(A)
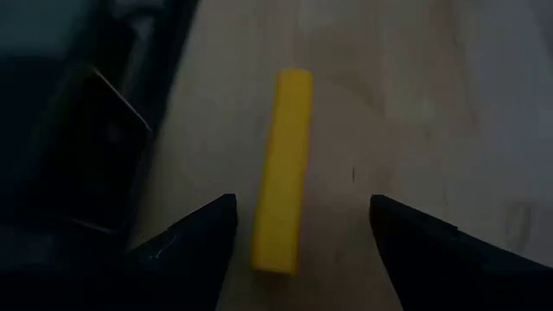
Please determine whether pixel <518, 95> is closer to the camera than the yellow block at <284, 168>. nope
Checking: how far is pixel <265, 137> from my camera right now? 13.1 cm
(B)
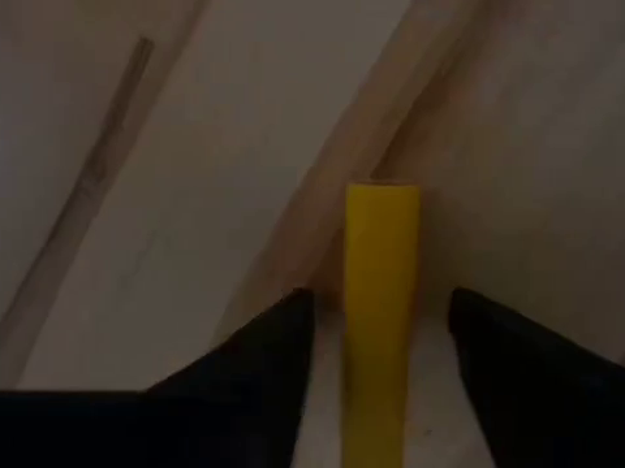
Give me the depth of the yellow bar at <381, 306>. 8.2 cm
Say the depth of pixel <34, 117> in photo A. 7.4 cm
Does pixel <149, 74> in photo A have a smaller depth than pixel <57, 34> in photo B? nope
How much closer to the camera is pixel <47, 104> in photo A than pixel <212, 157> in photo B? 3.0 cm
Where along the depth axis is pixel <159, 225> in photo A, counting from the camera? 11.4 cm
